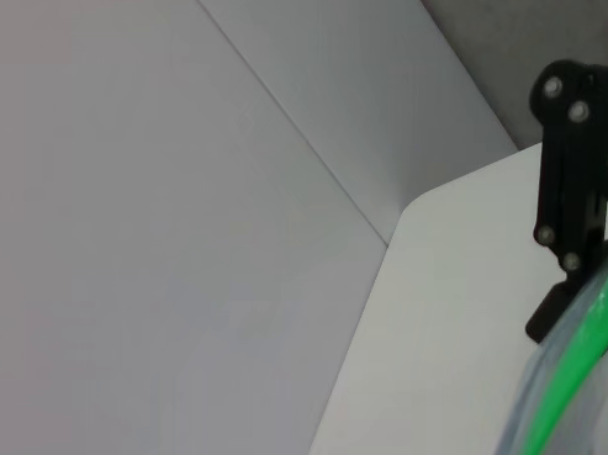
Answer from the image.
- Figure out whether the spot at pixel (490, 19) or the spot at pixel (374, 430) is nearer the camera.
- The spot at pixel (374, 430)
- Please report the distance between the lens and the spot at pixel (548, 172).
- Approximately 17.8 cm
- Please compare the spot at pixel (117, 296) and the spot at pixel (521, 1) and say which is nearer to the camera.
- The spot at pixel (117, 296)
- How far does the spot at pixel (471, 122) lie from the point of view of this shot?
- Approximately 94.5 cm
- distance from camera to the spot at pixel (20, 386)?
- Approximately 39.5 cm
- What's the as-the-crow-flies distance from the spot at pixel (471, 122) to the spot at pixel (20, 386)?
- Approximately 69.0 cm
